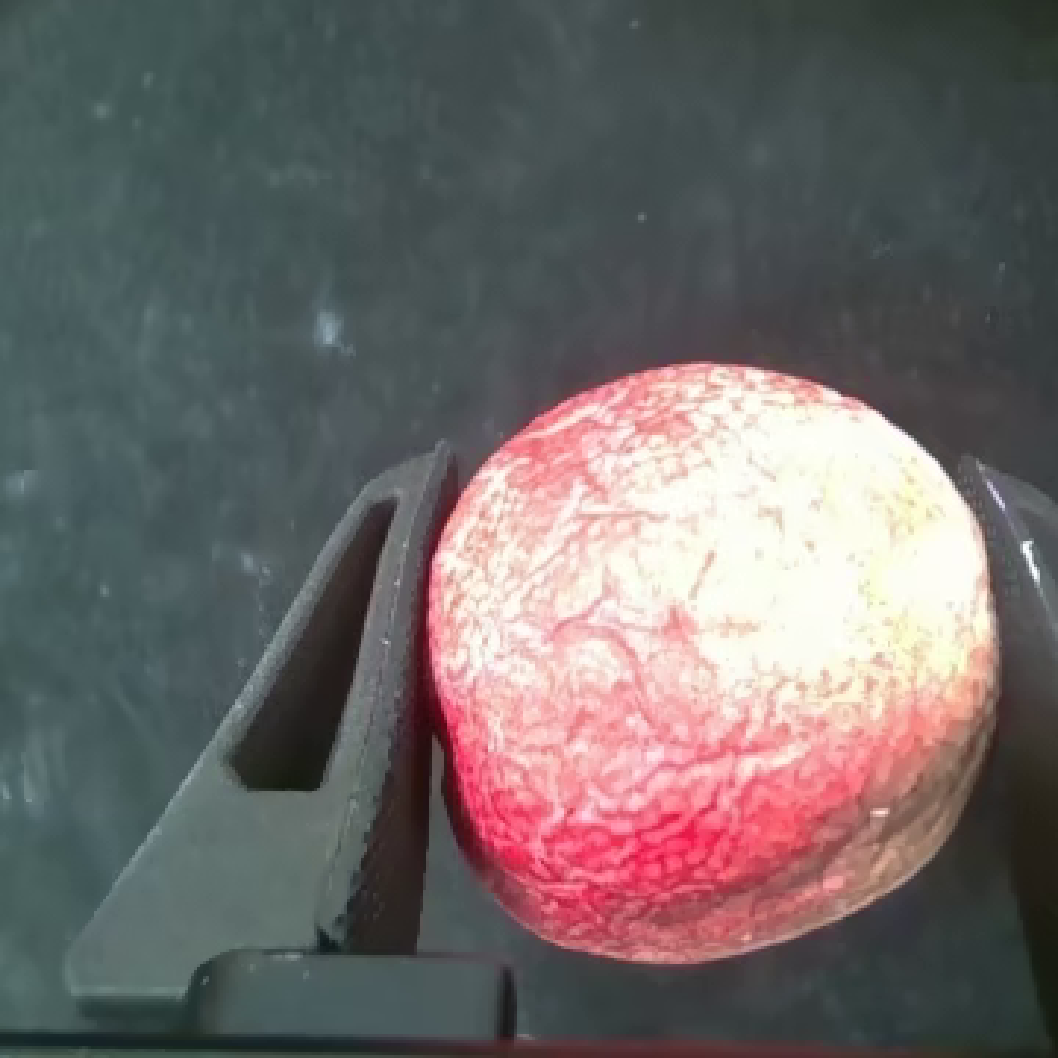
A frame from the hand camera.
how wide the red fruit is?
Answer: 6.0 cm.
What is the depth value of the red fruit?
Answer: 9.1 cm.
